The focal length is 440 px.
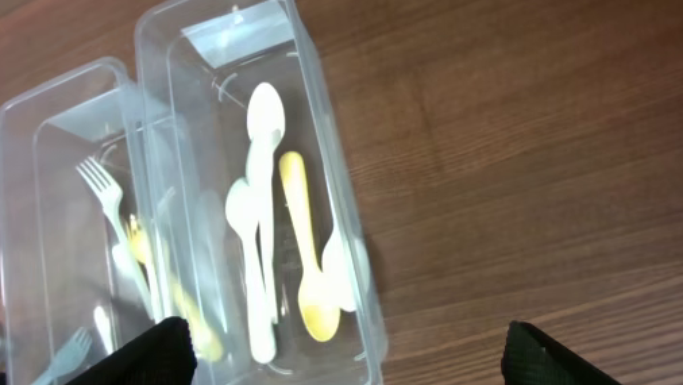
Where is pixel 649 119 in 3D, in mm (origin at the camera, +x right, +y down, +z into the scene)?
(235, -56, 326)

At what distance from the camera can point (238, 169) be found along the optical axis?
41.2 cm

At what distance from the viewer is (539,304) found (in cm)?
32.3

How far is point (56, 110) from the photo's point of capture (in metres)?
0.39

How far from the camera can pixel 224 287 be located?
39.1 cm

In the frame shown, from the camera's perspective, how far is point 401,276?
35.5 centimetres

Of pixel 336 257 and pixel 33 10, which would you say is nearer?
pixel 336 257

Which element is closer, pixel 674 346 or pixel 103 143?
pixel 674 346

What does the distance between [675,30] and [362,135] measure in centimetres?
26.1

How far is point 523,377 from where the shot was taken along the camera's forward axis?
0.09 meters

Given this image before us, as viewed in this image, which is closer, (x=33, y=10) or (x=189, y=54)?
(x=189, y=54)

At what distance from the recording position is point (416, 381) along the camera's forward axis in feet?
1.10

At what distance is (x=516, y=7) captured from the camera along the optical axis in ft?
1.22

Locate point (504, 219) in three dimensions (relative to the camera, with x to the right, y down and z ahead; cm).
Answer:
(12.7, 2.1, 34.1)

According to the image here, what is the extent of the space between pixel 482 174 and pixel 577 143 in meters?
0.07

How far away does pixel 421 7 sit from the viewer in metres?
0.40

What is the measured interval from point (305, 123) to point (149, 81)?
0.443ft

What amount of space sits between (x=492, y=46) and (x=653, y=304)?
9.16 inches

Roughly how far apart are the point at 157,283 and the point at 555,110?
0.33 meters

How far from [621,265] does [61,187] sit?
485 mm

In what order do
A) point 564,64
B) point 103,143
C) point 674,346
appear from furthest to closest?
1. point 103,143
2. point 564,64
3. point 674,346

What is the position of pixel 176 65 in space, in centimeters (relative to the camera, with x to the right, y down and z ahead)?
(-14.7, -11.3, 38.6)

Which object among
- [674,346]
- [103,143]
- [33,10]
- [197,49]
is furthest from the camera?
[33,10]
